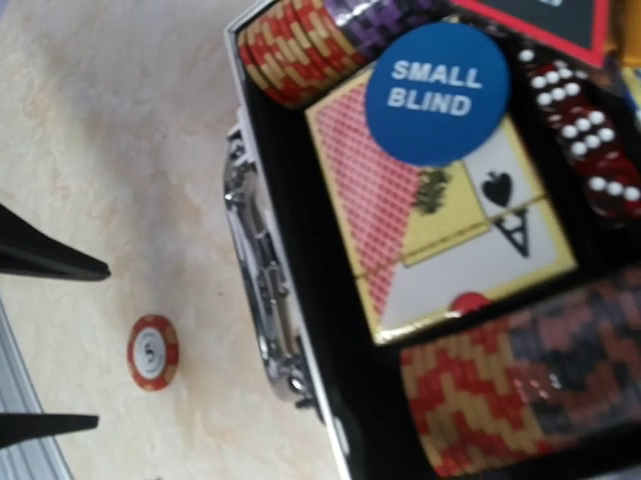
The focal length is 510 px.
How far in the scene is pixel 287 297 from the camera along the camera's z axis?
0.212m

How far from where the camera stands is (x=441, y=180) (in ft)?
0.499

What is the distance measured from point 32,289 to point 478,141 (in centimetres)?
32.8

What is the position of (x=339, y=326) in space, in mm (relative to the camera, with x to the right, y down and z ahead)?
(7, 27, 162)

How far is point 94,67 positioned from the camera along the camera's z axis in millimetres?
339

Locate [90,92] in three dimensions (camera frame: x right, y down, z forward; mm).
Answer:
(-159, -105, 336)

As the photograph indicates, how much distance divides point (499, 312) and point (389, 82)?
0.081m

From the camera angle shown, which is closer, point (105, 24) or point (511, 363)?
point (511, 363)

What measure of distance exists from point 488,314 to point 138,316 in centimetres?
19.1

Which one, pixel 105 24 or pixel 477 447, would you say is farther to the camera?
pixel 105 24

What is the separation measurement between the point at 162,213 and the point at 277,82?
11.6 centimetres

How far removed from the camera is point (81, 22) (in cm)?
36.7

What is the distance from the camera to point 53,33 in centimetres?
39.6

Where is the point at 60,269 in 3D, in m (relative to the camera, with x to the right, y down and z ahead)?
(-0.114, 0.013, 0.214)

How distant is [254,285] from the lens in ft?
0.687

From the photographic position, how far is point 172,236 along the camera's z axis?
0.848 feet

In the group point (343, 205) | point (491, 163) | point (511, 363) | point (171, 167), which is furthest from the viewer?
point (171, 167)

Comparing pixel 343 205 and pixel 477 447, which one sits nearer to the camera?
pixel 477 447

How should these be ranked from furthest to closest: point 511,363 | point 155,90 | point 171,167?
point 155,90 > point 171,167 > point 511,363

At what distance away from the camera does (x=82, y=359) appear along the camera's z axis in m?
0.292

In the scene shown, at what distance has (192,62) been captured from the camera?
0.272 meters

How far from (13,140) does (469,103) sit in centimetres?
40.8

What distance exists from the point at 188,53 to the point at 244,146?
0.114 metres
